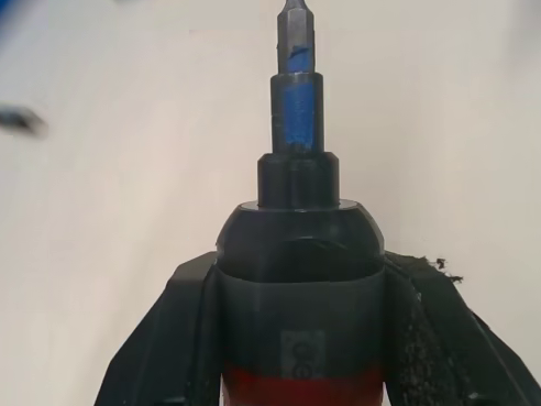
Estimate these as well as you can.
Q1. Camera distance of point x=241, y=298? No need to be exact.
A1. It's 8 centimeters away.

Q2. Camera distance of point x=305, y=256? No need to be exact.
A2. It's 8 centimeters away.

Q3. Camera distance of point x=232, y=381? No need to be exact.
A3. It's 8 centimeters away.

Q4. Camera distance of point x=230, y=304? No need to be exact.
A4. It's 8 centimeters away.

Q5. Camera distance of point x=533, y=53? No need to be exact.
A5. It's 24 centimeters away.

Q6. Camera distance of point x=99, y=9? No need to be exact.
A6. It's 35 centimeters away.

